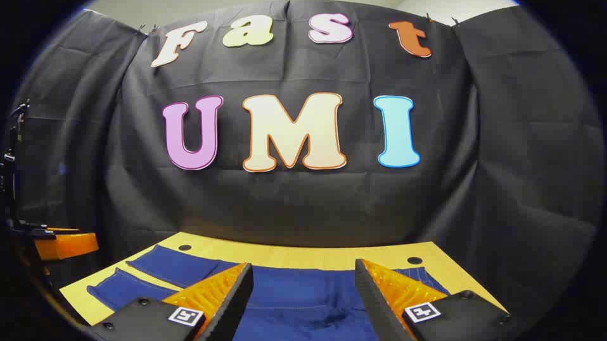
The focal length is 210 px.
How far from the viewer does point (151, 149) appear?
71.1 cm

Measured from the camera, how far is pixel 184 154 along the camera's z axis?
0.721 m

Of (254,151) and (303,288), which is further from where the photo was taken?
(254,151)

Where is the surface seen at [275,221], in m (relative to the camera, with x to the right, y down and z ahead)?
(-0.109, 0.224, 0.756)

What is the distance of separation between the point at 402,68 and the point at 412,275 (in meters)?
0.924

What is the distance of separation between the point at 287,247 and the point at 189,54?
106.6 cm

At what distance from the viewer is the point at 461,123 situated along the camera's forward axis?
0.724 metres

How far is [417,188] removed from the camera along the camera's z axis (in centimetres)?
73.3

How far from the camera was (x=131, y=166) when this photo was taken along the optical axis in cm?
71.4

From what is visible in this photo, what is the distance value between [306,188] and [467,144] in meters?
0.793

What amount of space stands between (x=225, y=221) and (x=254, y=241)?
5.85 inches

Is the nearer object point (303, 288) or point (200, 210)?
point (303, 288)

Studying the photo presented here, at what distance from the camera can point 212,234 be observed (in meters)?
0.775

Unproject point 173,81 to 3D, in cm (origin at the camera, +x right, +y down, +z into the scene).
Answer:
(-58.3, -46.1, 69.4)

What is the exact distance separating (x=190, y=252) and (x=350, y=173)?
694 mm

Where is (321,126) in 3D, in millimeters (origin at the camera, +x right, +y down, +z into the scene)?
(66, -183, 723)

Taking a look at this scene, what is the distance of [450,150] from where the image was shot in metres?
0.731

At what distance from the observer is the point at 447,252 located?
76.0 centimetres

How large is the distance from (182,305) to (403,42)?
1.178m

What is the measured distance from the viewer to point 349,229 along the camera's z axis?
0.752 metres
